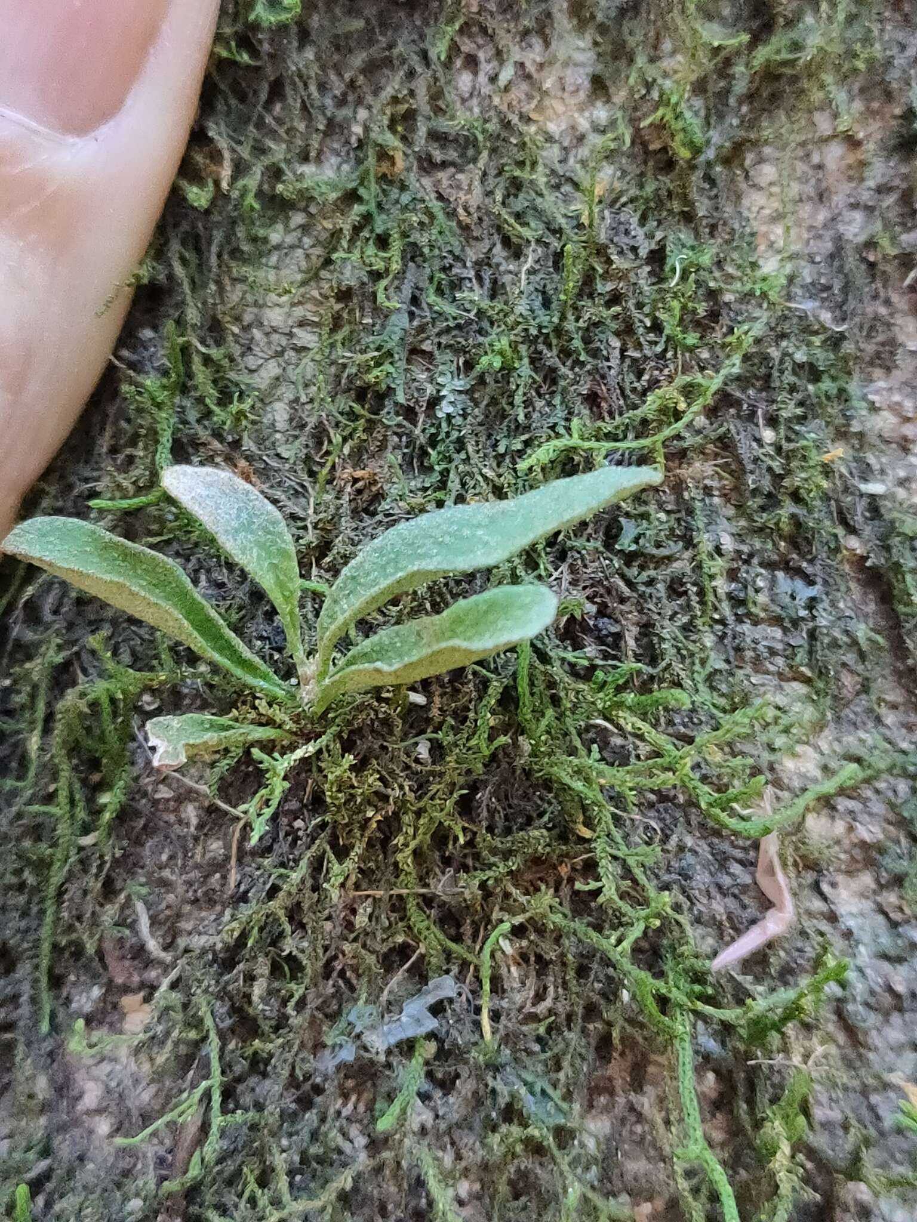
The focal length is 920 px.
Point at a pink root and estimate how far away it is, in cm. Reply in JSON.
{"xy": [773, 917], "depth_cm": 5.4}
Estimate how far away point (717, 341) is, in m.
0.064
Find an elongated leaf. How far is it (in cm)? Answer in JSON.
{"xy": [465, 543], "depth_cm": 4.9}
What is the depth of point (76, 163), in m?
0.060
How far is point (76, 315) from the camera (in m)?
0.061
